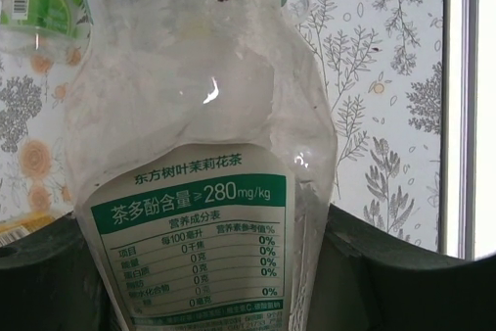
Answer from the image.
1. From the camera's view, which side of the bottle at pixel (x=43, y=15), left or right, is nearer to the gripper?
right
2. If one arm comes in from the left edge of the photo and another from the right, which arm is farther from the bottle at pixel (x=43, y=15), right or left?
right
